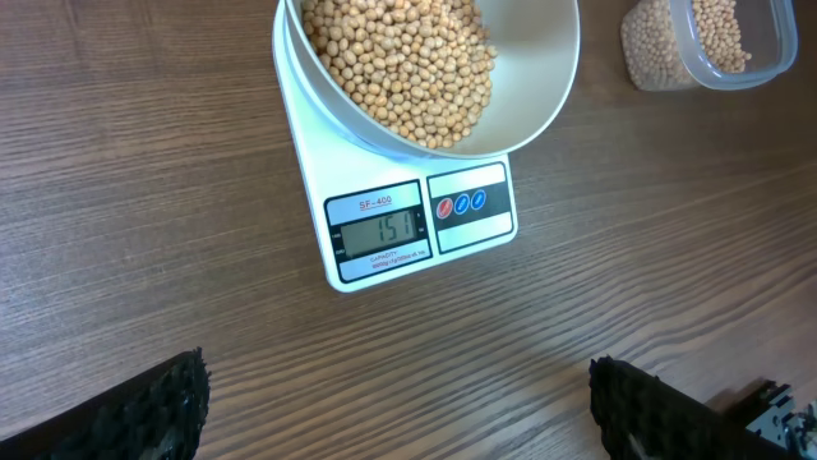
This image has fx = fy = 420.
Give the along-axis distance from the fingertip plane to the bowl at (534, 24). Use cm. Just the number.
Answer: 21.6
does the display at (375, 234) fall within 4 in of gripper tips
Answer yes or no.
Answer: No.
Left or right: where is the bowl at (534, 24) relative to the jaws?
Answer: right
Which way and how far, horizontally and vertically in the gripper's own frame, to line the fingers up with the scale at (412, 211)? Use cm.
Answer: 0.2 right, then 3.9 down
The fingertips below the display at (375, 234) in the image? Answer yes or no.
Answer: Yes.
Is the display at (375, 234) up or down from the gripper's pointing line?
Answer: down
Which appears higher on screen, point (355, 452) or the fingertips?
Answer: The fingertips.
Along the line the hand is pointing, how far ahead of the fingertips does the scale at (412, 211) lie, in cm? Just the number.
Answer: 18.7
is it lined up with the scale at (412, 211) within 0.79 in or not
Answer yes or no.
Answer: No.
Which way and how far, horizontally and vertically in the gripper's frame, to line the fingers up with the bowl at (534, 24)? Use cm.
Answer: 7.7 right, then 7.5 up
